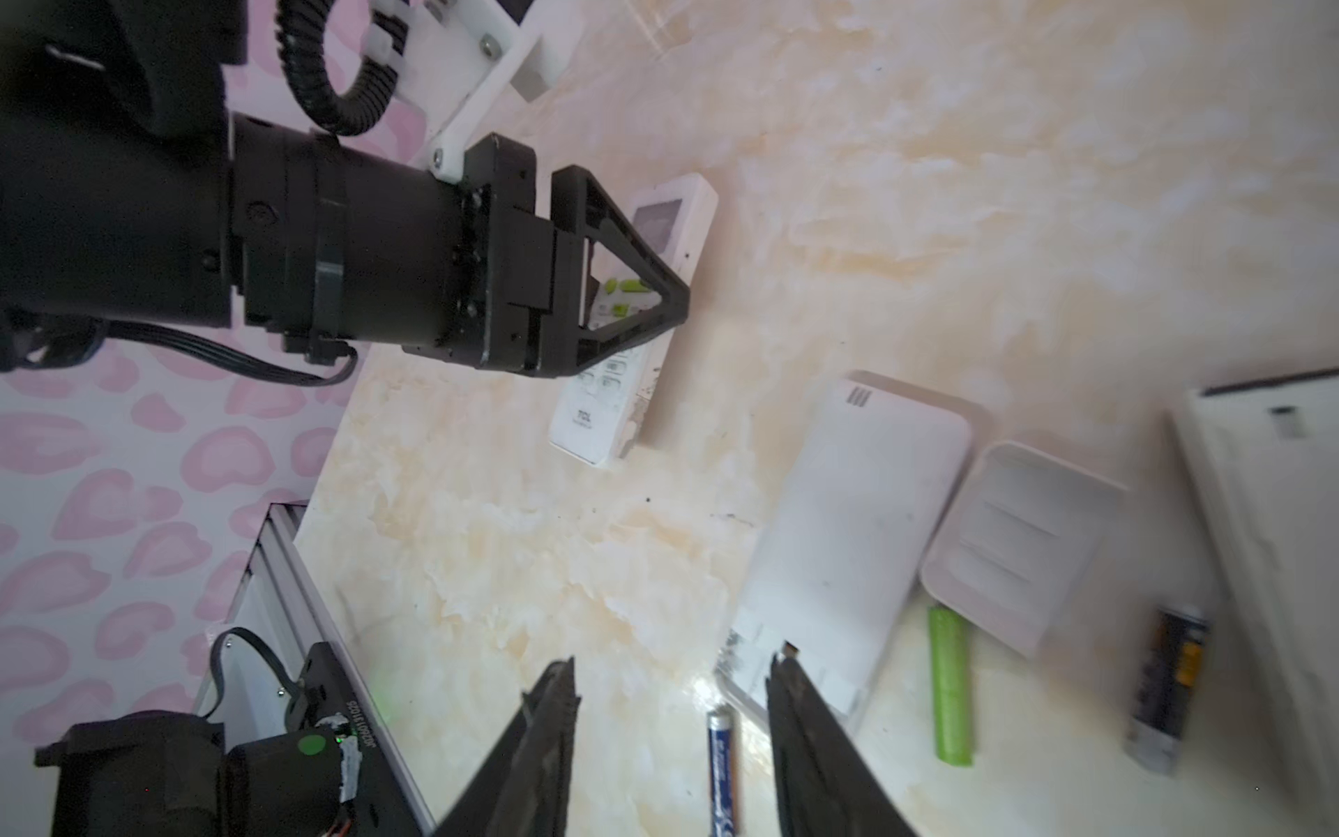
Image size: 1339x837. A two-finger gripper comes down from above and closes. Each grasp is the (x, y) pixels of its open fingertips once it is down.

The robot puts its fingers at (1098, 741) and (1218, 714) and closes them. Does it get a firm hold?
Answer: No

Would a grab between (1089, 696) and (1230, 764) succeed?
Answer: Yes

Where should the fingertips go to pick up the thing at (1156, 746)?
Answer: [[1088, 651], [1259, 723]]

